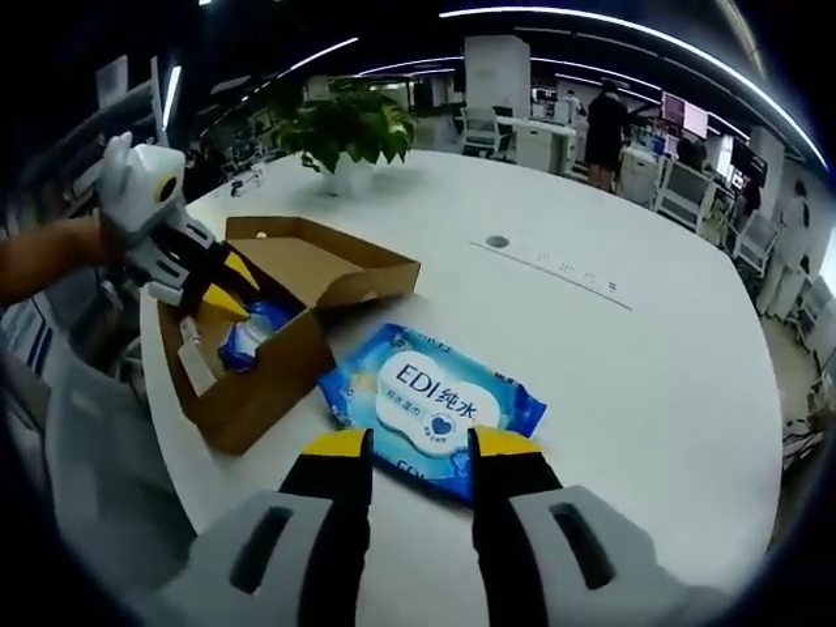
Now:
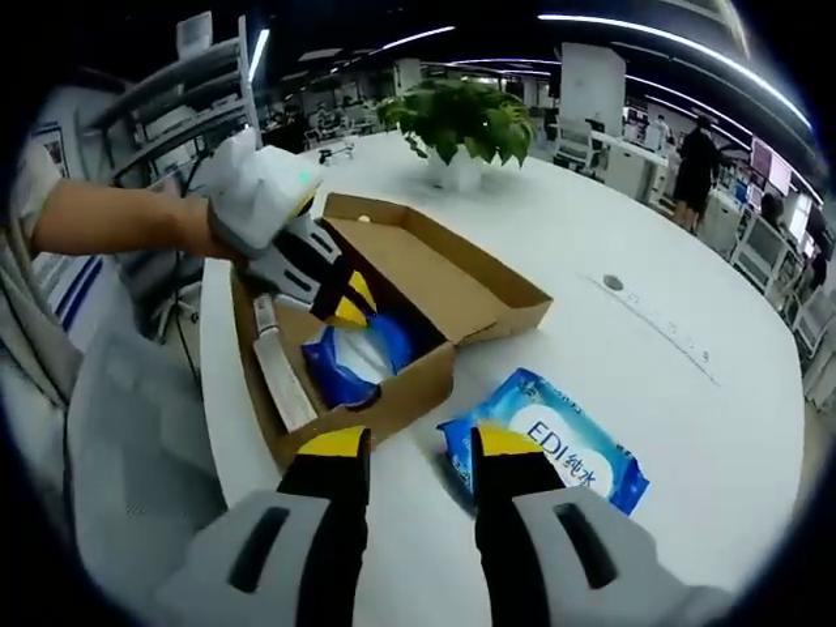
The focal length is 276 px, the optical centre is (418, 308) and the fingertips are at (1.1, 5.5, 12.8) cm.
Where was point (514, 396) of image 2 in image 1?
[384, 349]
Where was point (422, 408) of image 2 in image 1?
[309, 374]
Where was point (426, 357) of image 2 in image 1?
[289, 324]
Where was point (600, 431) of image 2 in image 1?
[473, 364]
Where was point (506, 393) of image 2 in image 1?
[375, 347]
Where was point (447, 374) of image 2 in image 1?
[319, 339]
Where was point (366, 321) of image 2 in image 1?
[243, 308]
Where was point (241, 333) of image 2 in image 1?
[167, 346]
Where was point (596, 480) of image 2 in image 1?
[478, 410]
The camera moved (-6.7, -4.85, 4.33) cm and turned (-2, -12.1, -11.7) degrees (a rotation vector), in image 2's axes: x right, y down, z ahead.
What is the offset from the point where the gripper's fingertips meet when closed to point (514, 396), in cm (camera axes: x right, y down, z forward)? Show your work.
In image 1: (384, 349)
Lens distortion: too large to triangulate
Depth: about 21.8 cm
Right of the camera: about 8.2 cm
Down from the camera: about 7.5 cm
Offset = (right, down, depth) - fingertips = (8.2, 7.5, 21.8) - (1.1, 5.5, 12.8) = (7.1, 2.0, 9.0) cm
Would closing now pinch that exact spot? no
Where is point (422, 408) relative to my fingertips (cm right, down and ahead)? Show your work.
In image 1: (309, 374)
Lens distortion: small
With the camera's turn undone = (309, 374) rotated by (2, 12.1, 11.7) degrees = (363, 344)
Parallax in y = 344 - 408 = -64 px
Pixels from centre = 344 - 308 = 36 px
Depth = (focal length * move down - pixels from centre * move ahead) / parallax = (276 * (-4.85) - 36 * 4.33) / (-64) = (-1338.6 - 155.88) / (-64) = -1494.48 / (-64) = 23.4 cm
Right of the camera: about 0.3 cm
Down from the camera: about 8.9 cm
Offset = (right, down, depth) - fingertips = (0.3, 8.9, 23.4) - (1.1, 5.5, 12.8) = (-0.8, 3.4, 10.6) cm
Would closing now pinch that exact spot? no
